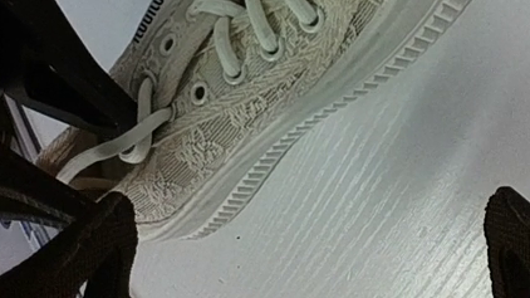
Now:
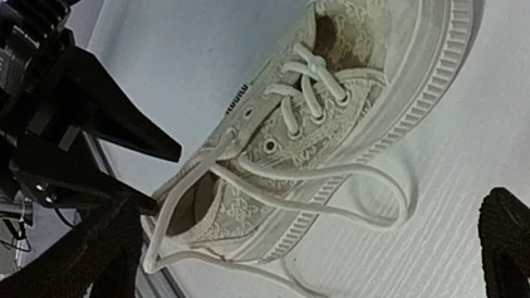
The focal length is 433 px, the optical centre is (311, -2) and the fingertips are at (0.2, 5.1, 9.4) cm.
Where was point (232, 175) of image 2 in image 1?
[147, 142]
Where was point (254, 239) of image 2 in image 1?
[178, 219]
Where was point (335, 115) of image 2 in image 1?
[298, 47]
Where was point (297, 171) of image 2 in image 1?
[236, 134]
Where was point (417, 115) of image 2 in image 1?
[419, 48]
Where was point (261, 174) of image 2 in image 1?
[186, 137]
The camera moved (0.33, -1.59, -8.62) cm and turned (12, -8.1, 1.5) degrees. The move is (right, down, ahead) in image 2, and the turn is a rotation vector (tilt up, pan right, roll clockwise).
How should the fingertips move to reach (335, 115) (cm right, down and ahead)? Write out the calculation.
Same point in image 1: (298, 47)
Lens distortion: small
Without the rotation = (298, 47) rotated by (-12, 8.1, -1.5) degrees = (363, 143)
Parallax in x = 363 − 335 = 28 px
Pixels from centre = 363 − 311 = 52 px
Depth = (focal length × move right − pixels from centre × move ahead) ÷ parallax = (433 × 0.33 − 52 × (-8.62)) ÷ 28 = (142.89 − (-448.24)) ÷ 28 = 591.13 ÷ 28 = 21.1 cm
Right of the camera = (x − centre x) × depth ÷ focal length = (335 − 311) × 21.1 ÷ 433 = 1.2 cm
Down from the camera = (y − centre y) × depth ÷ focal length = (115 − (-2)) × 21.1 ÷ 433 = 5.7 cm
Offset = (right, down, depth) − fingertips = (1.2, 5.7, 21.1) − (0.2, 5.1, 9.4) = (1.0, 0.6, 11.7) cm
Between the fingers? no
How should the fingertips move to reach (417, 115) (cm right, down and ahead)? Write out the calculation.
Same point in image 1: (419, 48)
Lens distortion: small
Without the rotation = (419, 48) rotated by (-12, 8.1, -1.5) degrees = (497, 145)
Parallax in x = 497 − 417 = 80 px
Pixels from centre = 497 − 311 = 186 px
Depth = (focal length × move right − pixels from centre × move ahead) ÷ parallax = (433 × 0.33 − 186 × (-8.62)) ÷ 80 = (142.89 − (-1603.32)) ÷ 80 = 1746.21 ÷ 80 = 21.8 cm
Right of the camera ≈ 5.6 cm
Down from the camera ≈ 6.1 cm
Offset = (right, down, depth) − fingertips = (5.6, 6.1, 21.8) − (0.2, 5.1, 9.4) = (5.4, 1.0, 12.4) cm
Between the fingers? no
